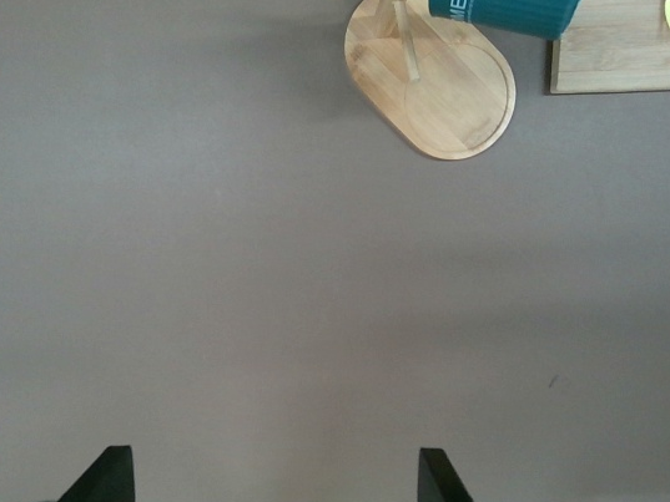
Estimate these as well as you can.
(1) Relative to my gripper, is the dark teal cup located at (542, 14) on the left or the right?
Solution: From what I can see, right.
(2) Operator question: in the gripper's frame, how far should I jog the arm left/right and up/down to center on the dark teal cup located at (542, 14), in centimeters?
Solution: You'd move 16.8 cm right and 23.6 cm up.
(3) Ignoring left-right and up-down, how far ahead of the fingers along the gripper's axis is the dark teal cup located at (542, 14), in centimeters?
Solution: Roughly 17.8 cm ahead of the tips.
